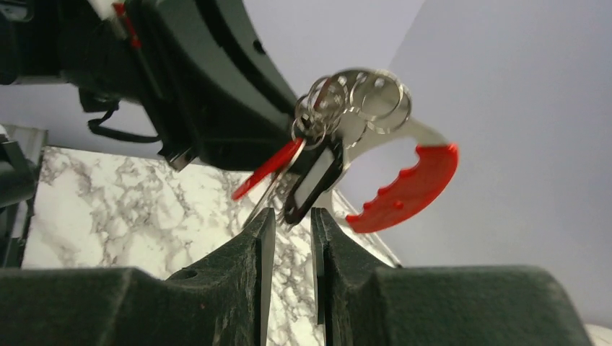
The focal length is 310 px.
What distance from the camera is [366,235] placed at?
83.4 centimetres

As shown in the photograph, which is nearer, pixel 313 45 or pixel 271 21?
pixel 271 21

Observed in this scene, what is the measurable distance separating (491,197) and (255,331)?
0.68 m

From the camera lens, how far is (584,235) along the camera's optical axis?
518mm

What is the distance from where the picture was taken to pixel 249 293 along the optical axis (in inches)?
3.13

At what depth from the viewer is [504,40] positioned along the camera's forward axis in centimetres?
64.2

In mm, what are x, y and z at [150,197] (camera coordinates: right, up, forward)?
(-298, -43, 587)

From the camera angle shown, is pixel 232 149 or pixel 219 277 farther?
pixel 232 149

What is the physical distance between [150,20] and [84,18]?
0.326 feet

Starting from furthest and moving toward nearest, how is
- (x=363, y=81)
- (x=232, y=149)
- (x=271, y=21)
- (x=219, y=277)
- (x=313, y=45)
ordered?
1. (x=313, y=45)
2. (x=271, y=21)
3. (x=232, y=149)
4. (x=363, y=81)
5. (x=219, y=277)

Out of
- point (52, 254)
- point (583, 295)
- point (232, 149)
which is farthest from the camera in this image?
point (583, 295)

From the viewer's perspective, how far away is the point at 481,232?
65.2 centimetres

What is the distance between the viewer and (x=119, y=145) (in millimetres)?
678

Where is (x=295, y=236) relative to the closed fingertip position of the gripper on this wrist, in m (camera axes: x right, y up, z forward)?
(-0.022, -0.117, 0.545)

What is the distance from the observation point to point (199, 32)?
5.94 inches

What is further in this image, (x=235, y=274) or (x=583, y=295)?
(x=583, y=295)

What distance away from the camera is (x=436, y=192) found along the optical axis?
17.4cm

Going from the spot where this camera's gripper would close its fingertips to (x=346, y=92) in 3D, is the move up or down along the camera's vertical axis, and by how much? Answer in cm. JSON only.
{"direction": "up", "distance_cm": 5.6}

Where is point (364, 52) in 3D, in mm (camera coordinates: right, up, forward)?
(151, 329, 833)

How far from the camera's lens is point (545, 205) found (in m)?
0.56

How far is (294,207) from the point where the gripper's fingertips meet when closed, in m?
0.003

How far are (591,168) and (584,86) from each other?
141 millimetres

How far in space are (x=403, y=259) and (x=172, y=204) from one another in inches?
22.30

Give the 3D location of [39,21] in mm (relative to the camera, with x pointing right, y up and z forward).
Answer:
(-181, 103, 208)

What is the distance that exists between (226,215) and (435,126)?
20.83 inches

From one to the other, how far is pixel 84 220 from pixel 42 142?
0.697ft

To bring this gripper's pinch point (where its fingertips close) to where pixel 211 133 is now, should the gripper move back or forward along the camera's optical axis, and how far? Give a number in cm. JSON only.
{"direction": "forward", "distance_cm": 3.5}
